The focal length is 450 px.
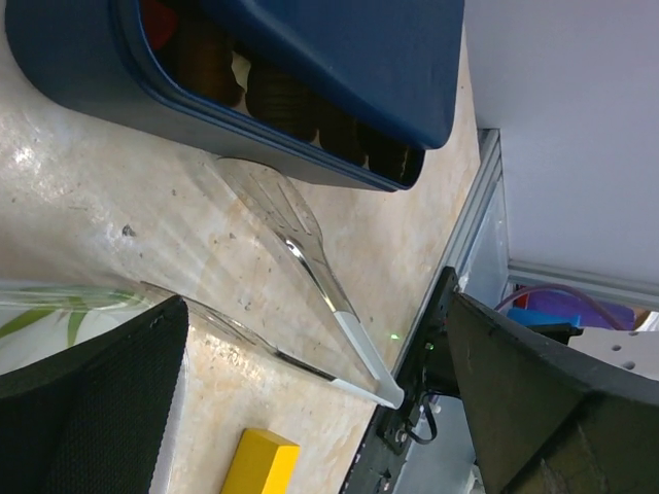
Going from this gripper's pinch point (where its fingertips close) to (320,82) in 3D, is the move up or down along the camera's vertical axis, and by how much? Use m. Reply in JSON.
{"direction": "up", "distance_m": 0.073}

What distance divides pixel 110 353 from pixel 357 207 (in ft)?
0.786

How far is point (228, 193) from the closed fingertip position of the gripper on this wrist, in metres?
0.086

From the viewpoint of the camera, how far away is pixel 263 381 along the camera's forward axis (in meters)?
0.257

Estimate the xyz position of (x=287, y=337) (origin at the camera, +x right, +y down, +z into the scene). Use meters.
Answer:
(-0.026, 0.055, 0.270)

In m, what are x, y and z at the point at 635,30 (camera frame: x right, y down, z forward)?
(0.294, -0.208, 0.431)

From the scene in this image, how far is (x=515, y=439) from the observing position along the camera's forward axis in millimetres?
98

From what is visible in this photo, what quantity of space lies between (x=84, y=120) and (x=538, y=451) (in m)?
0.160

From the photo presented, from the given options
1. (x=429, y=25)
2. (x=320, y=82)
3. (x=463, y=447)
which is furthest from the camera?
(x=463, y=447)

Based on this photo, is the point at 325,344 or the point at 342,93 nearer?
the point at 342,93

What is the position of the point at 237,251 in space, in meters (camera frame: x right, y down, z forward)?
(-0.046, 0.002, 0.221)

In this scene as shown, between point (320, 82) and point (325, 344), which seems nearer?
point (320, 82)

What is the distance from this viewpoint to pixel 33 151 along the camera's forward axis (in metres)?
0.136

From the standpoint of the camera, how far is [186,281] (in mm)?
197

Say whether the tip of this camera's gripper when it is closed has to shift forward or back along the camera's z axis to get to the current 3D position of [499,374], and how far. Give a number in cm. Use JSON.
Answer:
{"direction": "back", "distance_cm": 4.3}

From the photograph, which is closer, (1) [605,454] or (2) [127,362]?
(1) [605,454]

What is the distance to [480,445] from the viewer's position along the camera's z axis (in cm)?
11.9

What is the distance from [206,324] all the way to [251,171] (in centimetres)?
7.8

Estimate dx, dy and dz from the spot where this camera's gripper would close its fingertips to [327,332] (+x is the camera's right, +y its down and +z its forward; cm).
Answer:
(0.3, 4.0, 16.0)

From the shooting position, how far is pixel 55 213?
144mm

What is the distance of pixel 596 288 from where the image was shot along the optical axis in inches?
28.64

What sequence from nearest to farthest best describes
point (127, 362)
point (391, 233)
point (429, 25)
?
1. point (127, 362)
2. point (429, 25)
3. point (391, 233)

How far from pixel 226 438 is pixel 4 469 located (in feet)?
0.625

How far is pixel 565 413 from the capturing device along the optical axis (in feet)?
0.258

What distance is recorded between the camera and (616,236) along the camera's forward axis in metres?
0.653

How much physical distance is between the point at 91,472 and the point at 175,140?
0.409 feet

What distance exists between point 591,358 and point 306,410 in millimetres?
241
